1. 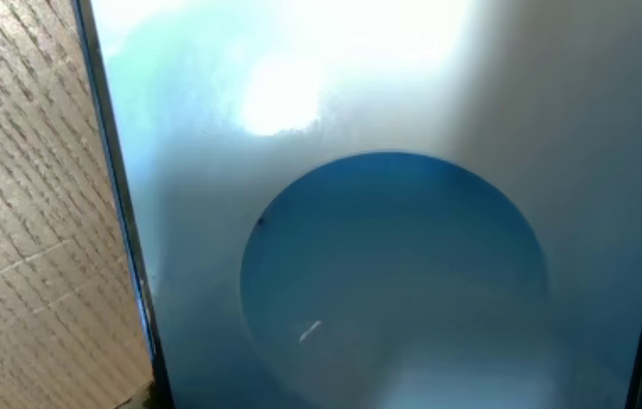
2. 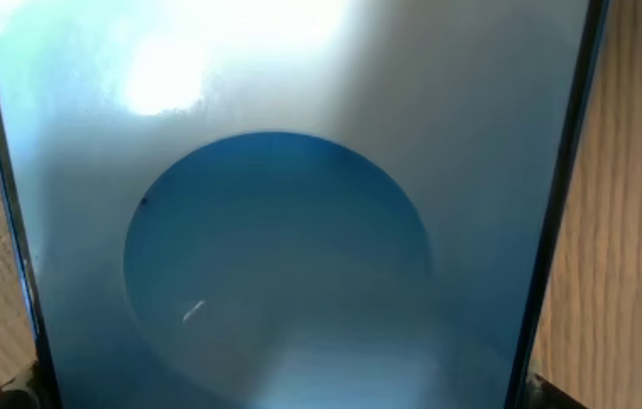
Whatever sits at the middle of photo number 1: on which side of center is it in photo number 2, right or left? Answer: left
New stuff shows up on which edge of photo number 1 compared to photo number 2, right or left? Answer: left
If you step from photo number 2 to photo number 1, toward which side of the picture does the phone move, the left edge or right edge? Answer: right edge
